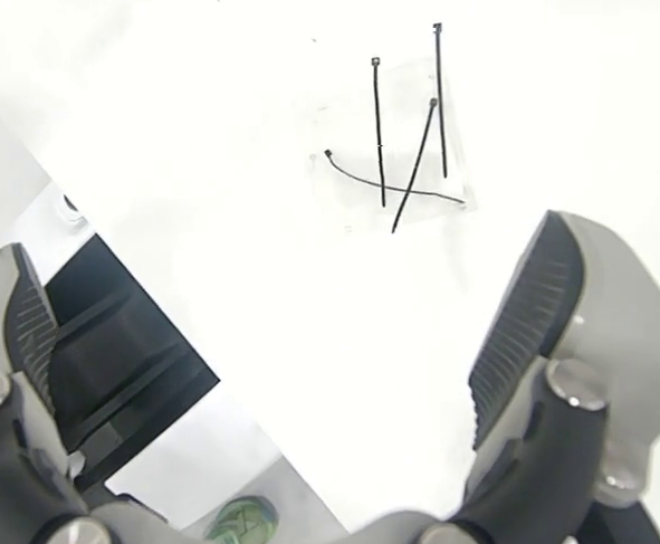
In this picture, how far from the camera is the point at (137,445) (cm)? 80.2 centimeters
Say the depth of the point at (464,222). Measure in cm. 33.2 centimeters
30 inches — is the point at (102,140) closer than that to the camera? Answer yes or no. yes
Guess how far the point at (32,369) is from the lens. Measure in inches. 3.6 inches
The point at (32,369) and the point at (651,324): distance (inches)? 4.3 inches
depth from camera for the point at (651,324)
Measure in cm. 9.2 centimeters
